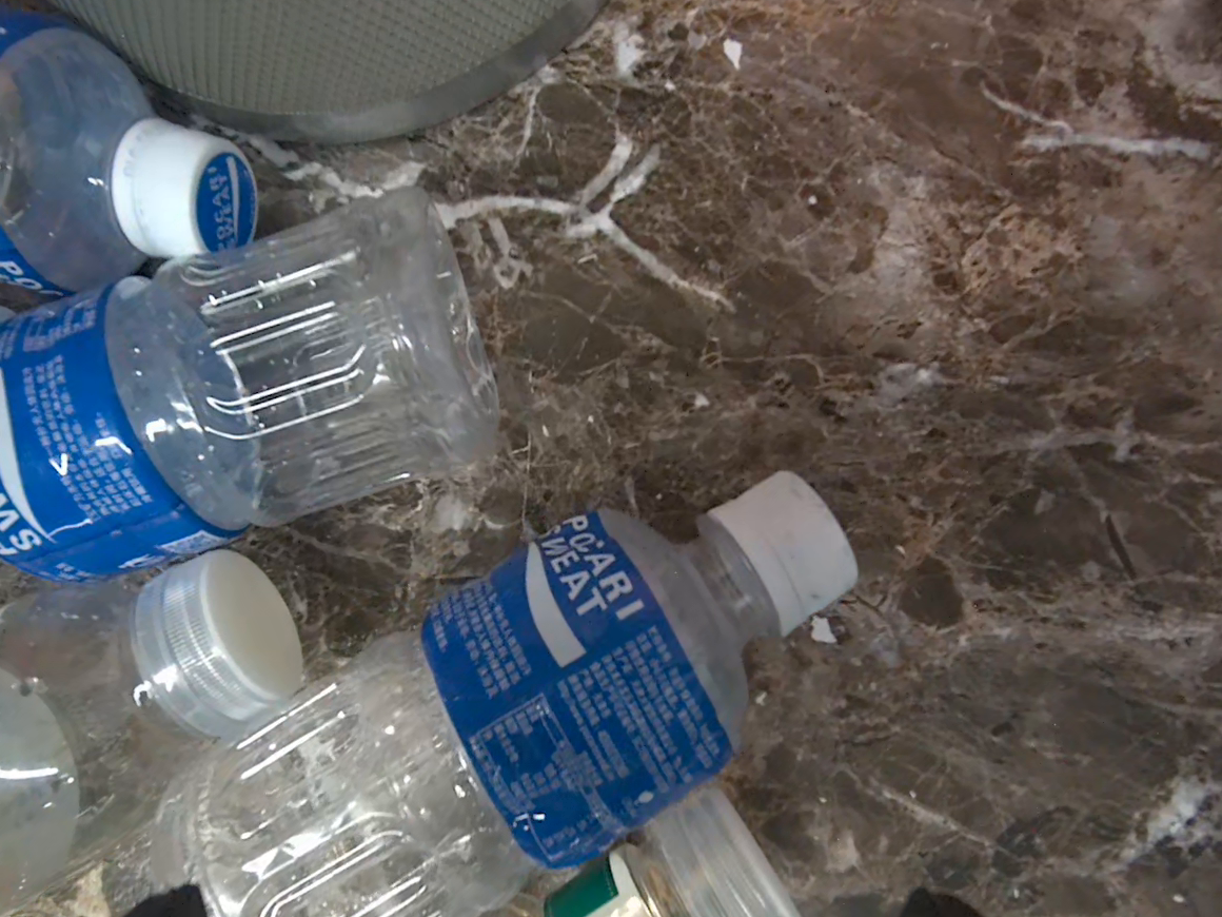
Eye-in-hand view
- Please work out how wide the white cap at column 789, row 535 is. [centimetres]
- It measures about 2.0 centimetres.
